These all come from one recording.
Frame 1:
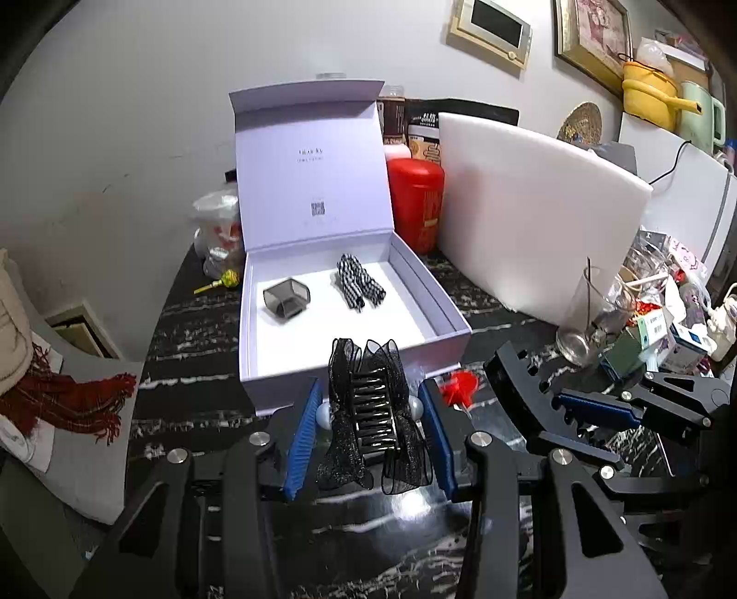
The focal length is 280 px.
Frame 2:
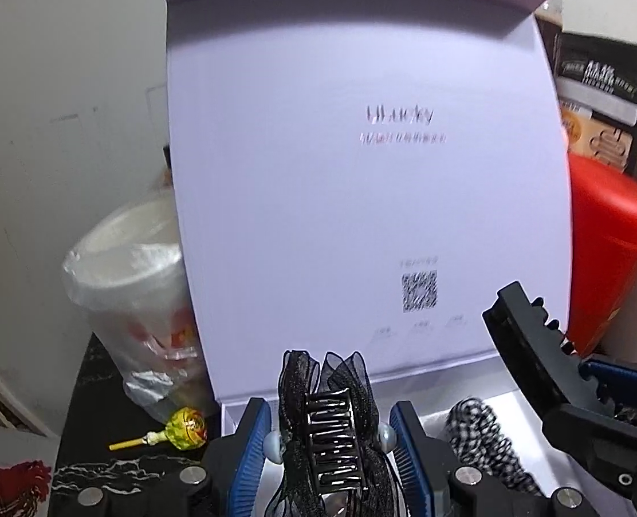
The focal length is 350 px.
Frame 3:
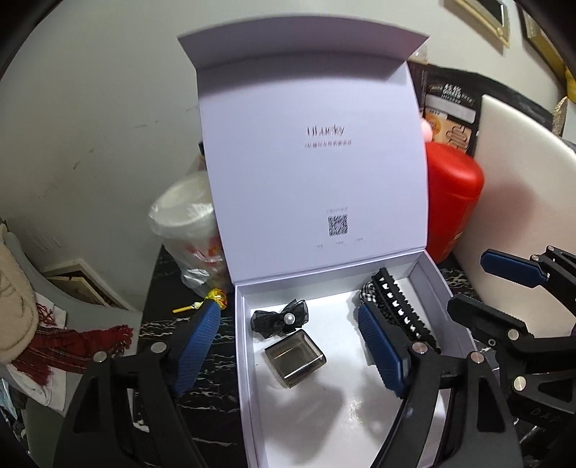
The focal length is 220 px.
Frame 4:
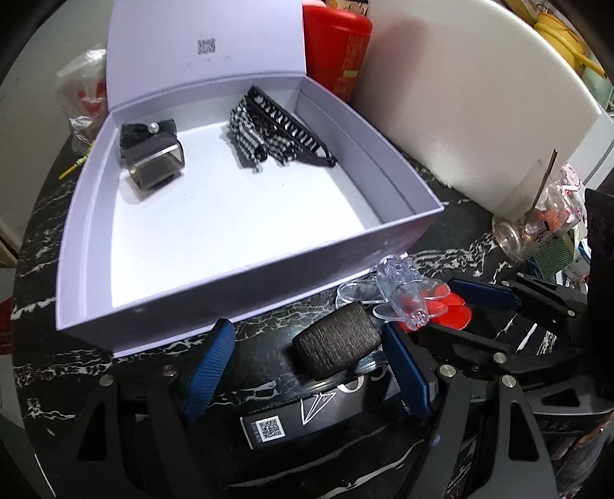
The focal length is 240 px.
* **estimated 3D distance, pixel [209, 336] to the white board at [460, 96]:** 30.4 cm.
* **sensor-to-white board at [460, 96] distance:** 16.6 cm.
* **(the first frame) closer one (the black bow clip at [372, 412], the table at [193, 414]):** The black bow clip.
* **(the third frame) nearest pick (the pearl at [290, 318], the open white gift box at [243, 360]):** The open white gift box.
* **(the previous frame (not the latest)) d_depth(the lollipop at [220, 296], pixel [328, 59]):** 9.6 cm.
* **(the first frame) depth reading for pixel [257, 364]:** 29.7 cm.
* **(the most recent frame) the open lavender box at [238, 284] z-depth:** 9.6 cm.
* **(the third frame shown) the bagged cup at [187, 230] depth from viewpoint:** 19.5 cm.
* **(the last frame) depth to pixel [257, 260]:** 15.3 cm.
